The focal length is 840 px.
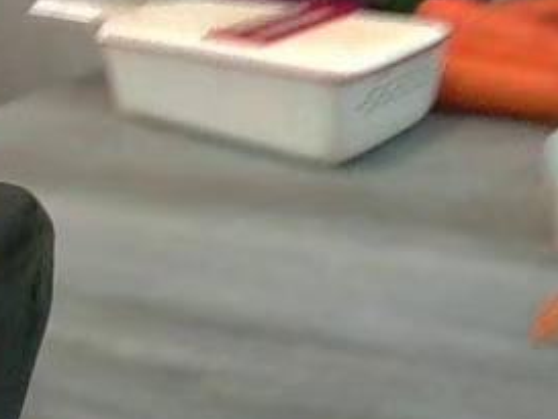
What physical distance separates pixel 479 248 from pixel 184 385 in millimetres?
145

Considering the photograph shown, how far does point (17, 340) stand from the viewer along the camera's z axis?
88mm

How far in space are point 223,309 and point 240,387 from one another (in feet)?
0.170

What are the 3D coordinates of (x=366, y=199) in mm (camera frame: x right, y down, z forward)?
(44, -5, 416)

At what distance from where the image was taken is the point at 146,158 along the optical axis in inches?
19.74

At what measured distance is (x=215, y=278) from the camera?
35.9cm

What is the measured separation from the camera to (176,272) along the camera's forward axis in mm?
366

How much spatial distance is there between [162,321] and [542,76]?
281 mm

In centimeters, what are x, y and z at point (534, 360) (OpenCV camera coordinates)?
(8.8, 5.2, 28.7)

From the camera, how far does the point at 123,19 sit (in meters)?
0.594

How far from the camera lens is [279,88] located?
47.2 cm

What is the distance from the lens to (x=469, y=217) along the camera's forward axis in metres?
0.386

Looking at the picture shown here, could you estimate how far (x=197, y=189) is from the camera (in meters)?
0.451

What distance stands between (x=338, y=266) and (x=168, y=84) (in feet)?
0.794

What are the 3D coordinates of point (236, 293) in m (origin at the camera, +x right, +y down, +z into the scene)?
(-0.018, 0.035, 0.347)

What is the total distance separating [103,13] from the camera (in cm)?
64.1

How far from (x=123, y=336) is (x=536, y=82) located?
0.293 metres

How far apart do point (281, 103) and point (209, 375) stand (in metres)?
0.215
